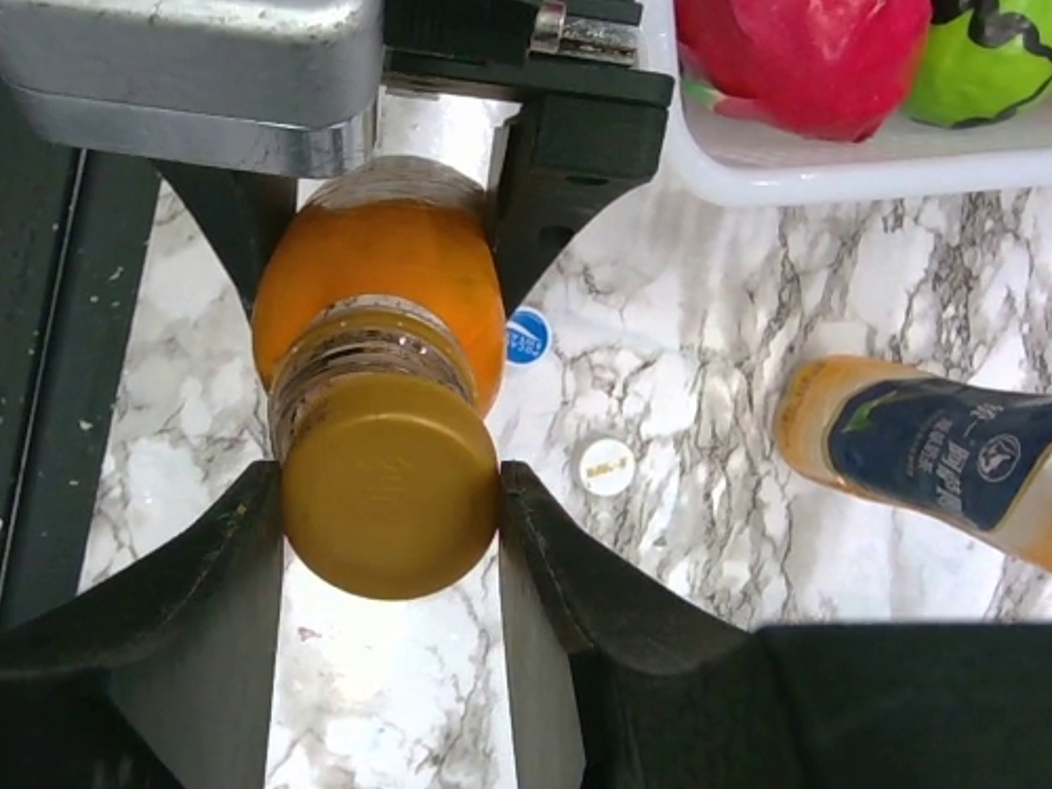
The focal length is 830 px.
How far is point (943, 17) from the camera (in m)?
0.334
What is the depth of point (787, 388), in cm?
41.3
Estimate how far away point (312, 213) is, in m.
0.187
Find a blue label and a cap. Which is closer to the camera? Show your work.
Blue label: at (954, 451), depth ≈ 30.4 cm
Cap: at (392, 461), depth ≈ 13.6 cm
Comparison: 13.6 < 30.4
Closer to the camera: cap
